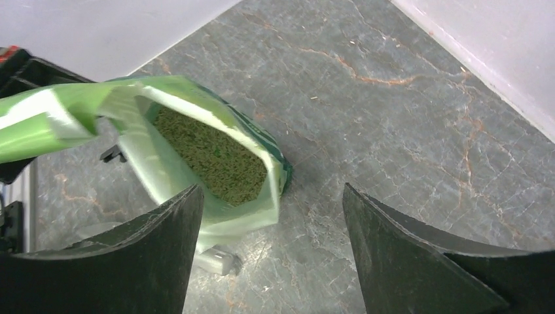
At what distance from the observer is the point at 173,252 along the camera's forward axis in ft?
0.344

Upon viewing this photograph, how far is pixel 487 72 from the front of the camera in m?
0.342

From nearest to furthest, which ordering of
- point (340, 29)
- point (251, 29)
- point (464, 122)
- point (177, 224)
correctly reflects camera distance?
1. point (177, 224)
2. point (464, 122)
3. point (340, 29)
4. point (251, 29)

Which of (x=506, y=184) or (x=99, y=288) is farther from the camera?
(x=506, y=184)

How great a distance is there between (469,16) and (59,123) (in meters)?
0.416

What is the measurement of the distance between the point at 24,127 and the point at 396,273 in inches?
6.03

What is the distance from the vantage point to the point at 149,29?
58.5cm

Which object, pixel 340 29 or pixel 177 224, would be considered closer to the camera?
pixel 177 224

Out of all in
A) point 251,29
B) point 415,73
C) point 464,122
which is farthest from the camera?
point 251,29

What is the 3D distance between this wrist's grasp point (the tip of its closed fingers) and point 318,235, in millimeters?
212

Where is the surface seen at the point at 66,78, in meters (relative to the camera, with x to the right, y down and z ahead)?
(-0.184, -0.069, 0.245)

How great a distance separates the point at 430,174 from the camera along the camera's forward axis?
0.326 meters

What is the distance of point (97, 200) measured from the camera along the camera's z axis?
0.473 m

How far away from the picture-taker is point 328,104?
402 millimetres

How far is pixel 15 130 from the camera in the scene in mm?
119

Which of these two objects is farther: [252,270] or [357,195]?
[252,270]

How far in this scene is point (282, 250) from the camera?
347 mm

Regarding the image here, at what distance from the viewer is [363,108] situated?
1.257 ft

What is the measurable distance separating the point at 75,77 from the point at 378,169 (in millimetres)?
328

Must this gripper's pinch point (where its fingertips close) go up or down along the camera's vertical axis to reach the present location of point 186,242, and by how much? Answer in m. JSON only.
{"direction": "down", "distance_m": 0.019}

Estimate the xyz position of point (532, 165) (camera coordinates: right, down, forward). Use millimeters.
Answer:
(273, 9, 298)

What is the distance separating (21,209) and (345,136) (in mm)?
596

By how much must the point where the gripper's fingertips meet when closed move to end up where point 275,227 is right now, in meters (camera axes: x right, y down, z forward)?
(0.001, 0.071, 0.211)

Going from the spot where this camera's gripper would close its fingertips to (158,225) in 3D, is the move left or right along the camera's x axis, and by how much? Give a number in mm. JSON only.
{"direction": "left", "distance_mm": 37}

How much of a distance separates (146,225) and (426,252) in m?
0.083

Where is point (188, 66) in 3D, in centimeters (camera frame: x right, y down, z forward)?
(-16.5, -17.1, 52.6)

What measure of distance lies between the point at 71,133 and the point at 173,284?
76 mm
